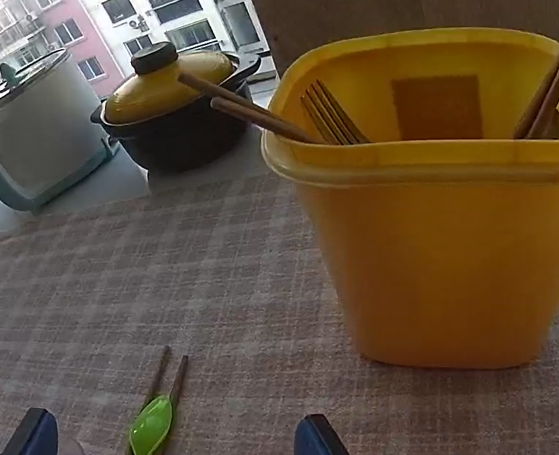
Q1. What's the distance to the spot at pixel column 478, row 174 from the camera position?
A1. around 128 millimeters

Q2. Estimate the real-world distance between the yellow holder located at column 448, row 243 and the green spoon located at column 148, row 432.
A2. around 189 millimeters

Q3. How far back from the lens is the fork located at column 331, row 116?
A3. around 226 millimeters

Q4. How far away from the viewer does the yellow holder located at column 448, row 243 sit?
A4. around 155 millimeters

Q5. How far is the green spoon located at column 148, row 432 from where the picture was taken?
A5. around 226 millimeters

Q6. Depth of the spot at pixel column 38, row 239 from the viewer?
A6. around 448 millimeters

